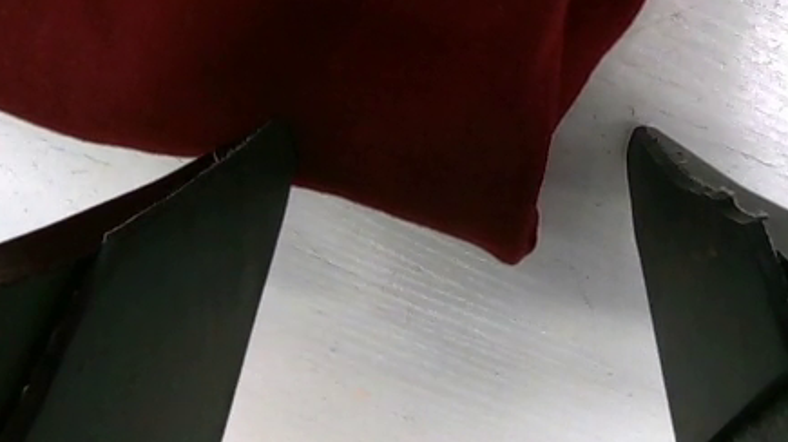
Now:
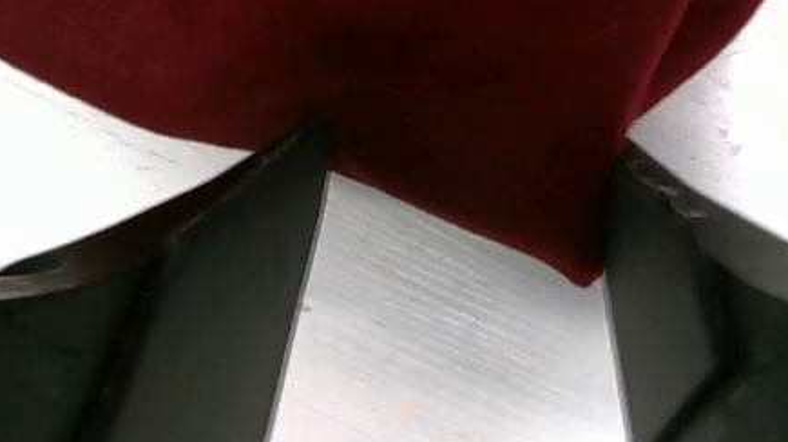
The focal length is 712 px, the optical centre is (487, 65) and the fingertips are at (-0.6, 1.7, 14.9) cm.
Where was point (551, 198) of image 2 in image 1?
[466, 181]
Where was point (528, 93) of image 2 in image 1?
[432, 80]
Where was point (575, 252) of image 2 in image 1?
[502, 231]
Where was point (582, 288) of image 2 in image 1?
[511, 266]
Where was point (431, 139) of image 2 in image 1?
[346, 130]
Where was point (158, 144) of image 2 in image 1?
[91, 148]
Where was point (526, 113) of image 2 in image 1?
[432, 99]
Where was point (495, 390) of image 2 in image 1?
[437, 372]
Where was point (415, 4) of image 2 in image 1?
out of view
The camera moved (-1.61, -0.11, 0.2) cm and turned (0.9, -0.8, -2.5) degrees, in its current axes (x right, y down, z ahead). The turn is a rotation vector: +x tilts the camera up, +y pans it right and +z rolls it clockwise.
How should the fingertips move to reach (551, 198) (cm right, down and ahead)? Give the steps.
Same point in image 1: (466, 181)
Lens distortion: small
With the camera's turn undone = (466, 181) rotated by (-0.9, 0.8, 2.5) degrees = (471, 192)
Parallax in x = 471 - 551 = -80 px
Pixels from centre = 471 - 487 = -16 px
Depth = (focal length * move right - pixels from centre * move ahead) / parallax = (712 * (-1.61) - (-16) * 0.2) / (-80) = (-1146.32 - (-3.2)) / (-80) = -1143.12 / (-80) = 14.3 cm
Right of the camera = (x - centre x) * depth / focal length = (551 - 487) * 14.3 / 712 = 1.3 cm
Down from the camera = (y - centre y) * depth / focal length = (198 - 65) * 14.3 / 712 = 2.7 cm
Offset = (right, down, depth) - fingertips = (1.3, 2.7, 14.3) - (-0.6, 1.7, 14.9) = (1.9, 1.0, -0.6) cm
Would closing now pinch that exact spot? yes
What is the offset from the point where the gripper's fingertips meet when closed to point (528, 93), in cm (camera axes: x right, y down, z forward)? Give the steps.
Same point in image 1: (432, 80)
Lens distortion: small
With the camera's turn undone = (432, 80) rotated by (-0.9, 0.8, 2.5) degrees = (441, 89)
Parallax in x = 441 - 528 = -87 px
Pixels from centre = 441 - 487 = -46 px
Depth = (focal length * move right - pixels from centre * move ahead) / parallax = (712 * (-1.61) - (-46) * 0.2) / (-87) = (-1146.32 - (-9.2)) / (-87) = -1137.12 / (-87) = 13.1 cm
Right of the camera = (x - centre x) * depth / focal length = (528 - 487) * 13.1 / 712 = 0.8 cm
Down from the camera = (y - centre y) * depth / focal length = (93 - 65) * 13.1 / 712 = 0.5 cm
Offset = (right, down, depth) - fingertips = (0.8, 0.5, 13.1) - (-0.6, 1.7, 14.9) = (1.4, -1.2, -1.8) cm
Would closing now pinch that exact spot? no
